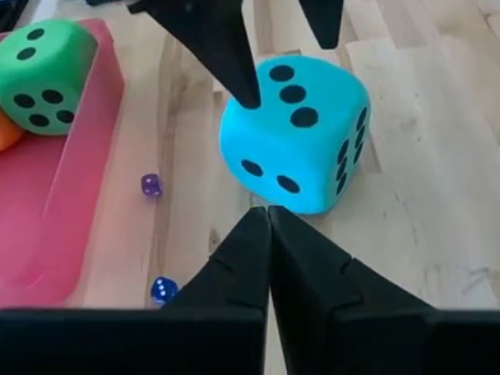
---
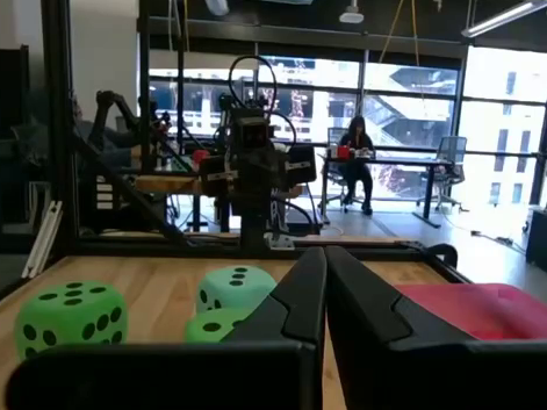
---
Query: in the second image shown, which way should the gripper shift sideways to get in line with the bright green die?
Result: Left
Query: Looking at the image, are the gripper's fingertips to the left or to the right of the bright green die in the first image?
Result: Right
